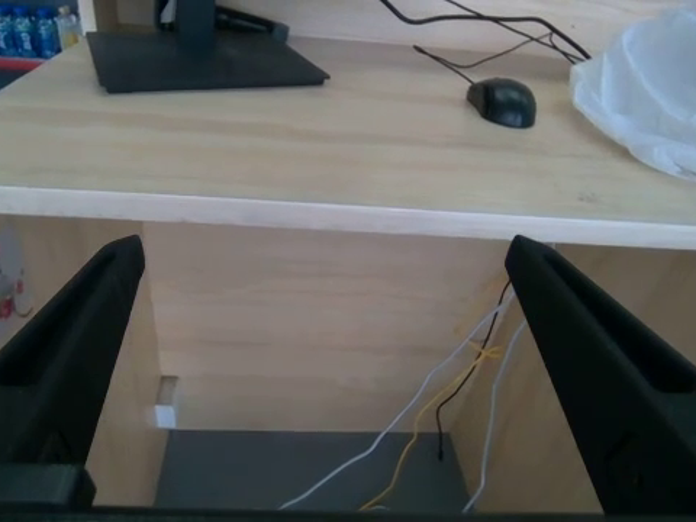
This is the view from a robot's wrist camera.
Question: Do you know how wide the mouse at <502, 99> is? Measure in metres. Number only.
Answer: 0.055

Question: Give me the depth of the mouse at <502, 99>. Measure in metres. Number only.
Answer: 0.424

